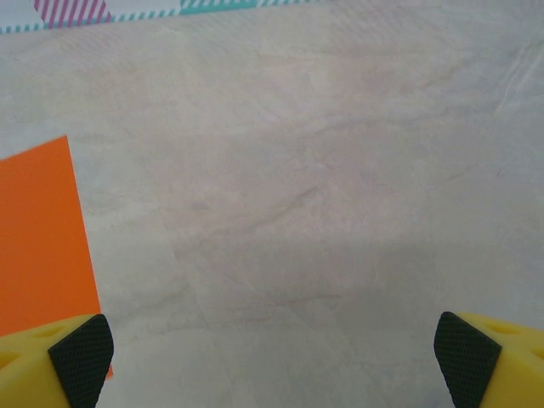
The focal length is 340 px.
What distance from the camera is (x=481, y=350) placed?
2.91 inches

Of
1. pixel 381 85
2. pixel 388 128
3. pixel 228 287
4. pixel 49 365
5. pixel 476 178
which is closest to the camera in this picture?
pixel 49 365

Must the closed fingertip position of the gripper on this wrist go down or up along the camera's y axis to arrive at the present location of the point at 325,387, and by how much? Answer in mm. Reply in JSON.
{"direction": "down", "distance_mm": 46}

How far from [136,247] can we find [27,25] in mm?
358

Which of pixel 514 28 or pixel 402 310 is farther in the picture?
pixel 514 28

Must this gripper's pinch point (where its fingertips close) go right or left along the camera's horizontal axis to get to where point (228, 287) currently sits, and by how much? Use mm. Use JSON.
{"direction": "left", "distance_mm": 23}

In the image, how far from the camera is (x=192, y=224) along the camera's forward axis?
8.03 inches

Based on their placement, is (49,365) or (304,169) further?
(304,169)

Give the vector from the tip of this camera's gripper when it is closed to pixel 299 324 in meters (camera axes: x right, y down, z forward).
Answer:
(0.014, 0.023, 0.071)

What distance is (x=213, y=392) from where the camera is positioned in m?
0.151

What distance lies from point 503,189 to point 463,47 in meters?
0.141

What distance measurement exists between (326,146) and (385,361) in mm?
136

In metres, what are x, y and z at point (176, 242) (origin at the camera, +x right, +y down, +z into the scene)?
(-0.054, 0.022, 0.198)

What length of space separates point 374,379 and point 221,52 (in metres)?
0.281

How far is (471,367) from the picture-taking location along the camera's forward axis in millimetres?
78

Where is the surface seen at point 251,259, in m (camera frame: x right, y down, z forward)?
(-0.009, 0.030, 0.187)

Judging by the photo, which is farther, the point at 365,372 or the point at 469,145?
the point at 469,145

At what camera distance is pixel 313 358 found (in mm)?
155

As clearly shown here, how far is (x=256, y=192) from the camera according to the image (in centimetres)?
21.2

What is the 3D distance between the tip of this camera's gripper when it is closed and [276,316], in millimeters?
77

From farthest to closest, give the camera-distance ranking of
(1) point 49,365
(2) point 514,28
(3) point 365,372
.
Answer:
(2) point 514,28 → (3) point 365,372 → (1) point 49,365

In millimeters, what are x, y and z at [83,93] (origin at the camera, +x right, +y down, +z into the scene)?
(-160, -97, 288)

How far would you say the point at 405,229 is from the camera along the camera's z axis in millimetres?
187

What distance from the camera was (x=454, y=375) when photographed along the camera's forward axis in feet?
0.279

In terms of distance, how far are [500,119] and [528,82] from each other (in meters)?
0.047

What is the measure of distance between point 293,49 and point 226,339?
0.243 m

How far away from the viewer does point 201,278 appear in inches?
7.22
